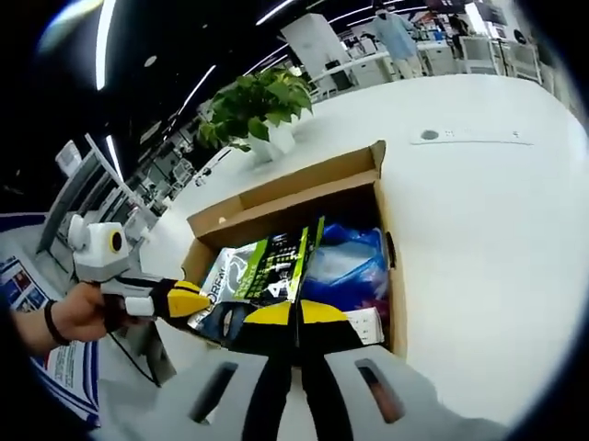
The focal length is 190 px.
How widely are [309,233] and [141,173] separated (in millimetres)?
6439

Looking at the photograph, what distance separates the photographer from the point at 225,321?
0.499 ft

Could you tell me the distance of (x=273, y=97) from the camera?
18.16 inches

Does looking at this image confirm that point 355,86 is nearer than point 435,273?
No

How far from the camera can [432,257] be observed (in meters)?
0.17

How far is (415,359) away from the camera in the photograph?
113 millimetres

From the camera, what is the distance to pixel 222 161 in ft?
3.78

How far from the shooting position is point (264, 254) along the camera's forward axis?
186mm

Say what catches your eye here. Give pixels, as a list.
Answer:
- white table [479, 220]

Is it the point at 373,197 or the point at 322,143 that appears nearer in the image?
the point at 373,197

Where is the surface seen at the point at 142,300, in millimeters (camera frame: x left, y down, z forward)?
(151, 83, 133)

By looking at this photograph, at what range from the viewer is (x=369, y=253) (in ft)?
0.52

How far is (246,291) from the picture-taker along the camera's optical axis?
16.5cm

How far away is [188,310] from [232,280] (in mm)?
60

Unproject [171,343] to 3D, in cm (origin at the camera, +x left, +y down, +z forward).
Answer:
(26.3, 26.8, 28.3)

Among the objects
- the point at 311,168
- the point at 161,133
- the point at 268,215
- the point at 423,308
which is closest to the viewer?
the point at 423,308

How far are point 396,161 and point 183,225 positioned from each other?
786mm

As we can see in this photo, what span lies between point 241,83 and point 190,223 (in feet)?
1.24
